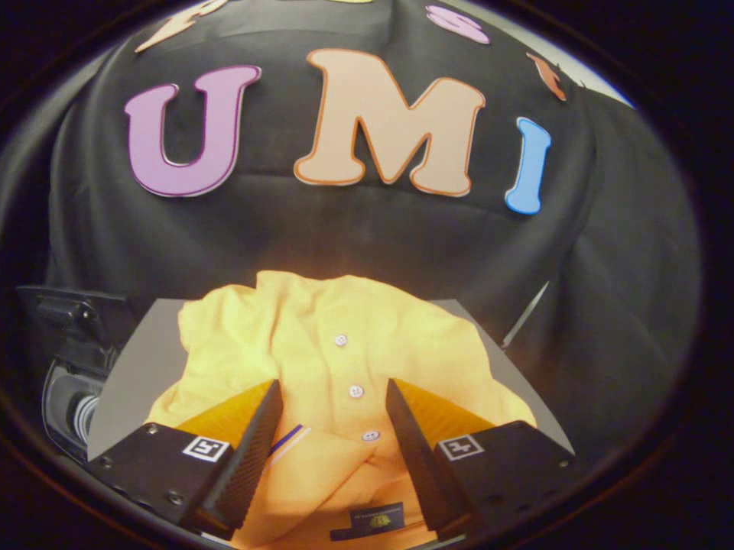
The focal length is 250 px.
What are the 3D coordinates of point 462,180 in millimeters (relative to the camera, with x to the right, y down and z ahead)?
(202, -223, 459)

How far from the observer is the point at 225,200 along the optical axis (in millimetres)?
373

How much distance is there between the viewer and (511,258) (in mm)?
614

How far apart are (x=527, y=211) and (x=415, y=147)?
0.363 m

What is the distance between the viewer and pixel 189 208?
35.8 centimetres

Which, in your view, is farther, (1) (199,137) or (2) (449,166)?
(2) (449,166)

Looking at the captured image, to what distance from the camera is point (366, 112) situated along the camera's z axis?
0.344 metres

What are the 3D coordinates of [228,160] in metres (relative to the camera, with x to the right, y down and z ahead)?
(-0.226, -0.228, 0.333)

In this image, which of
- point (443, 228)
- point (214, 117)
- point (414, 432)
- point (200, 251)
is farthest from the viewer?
point (443, 228)

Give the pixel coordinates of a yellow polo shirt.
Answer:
(336, 344)

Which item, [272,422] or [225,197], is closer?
[272,422]

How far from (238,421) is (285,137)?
43.1cm

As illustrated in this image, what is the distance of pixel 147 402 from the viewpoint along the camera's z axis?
14.9cm

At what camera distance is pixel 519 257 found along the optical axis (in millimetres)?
619

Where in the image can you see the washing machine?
(72, 367)

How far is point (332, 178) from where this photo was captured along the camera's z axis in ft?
1.323

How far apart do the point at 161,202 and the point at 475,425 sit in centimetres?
54.6

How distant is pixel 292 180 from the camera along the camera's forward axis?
1.275 feet

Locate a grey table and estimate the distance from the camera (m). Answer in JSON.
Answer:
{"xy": [141, 359], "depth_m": 0.194}

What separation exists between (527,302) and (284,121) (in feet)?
2.984
